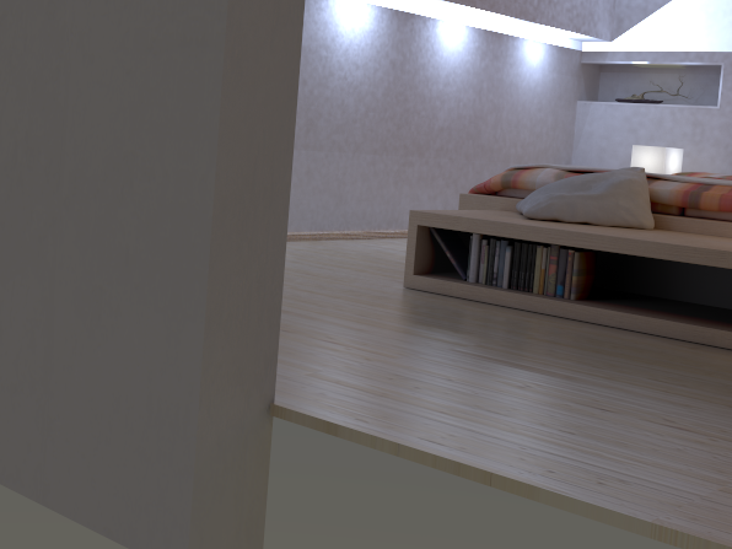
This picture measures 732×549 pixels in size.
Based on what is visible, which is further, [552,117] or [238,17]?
[552,117]

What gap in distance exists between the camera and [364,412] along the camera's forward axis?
2298mm

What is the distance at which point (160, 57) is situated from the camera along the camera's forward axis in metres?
2.17

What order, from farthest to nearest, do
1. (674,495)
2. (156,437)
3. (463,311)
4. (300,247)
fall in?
(300,247), (463,311), (156,437), (674,495)

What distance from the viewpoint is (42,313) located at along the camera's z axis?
2471mm

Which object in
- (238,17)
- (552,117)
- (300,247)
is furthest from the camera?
(552,117)

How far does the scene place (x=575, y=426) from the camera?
2.34 meters

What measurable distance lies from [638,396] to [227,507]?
105 cm

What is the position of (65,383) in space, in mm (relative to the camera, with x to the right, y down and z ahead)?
(-672, 245, 2422)

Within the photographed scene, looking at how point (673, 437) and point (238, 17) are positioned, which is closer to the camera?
point (238, 17)

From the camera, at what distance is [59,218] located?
95.1 inches

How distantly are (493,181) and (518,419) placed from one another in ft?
8.52

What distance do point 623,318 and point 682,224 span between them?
2.35 ft

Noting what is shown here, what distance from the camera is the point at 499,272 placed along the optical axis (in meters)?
4.09

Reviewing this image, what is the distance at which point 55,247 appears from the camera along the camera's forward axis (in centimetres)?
243

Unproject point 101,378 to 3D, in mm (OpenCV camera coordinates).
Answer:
(-571, 225, 2337)

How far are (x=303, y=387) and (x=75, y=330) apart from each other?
52cm

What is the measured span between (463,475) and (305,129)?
12.7 ft

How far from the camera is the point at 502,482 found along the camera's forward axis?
6.38ft

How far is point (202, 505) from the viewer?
7.18 ft

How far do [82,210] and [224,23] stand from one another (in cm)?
58

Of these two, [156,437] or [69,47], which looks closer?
[156,437]

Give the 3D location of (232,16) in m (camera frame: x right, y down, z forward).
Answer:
(-0.26, -0.50, 2.06)
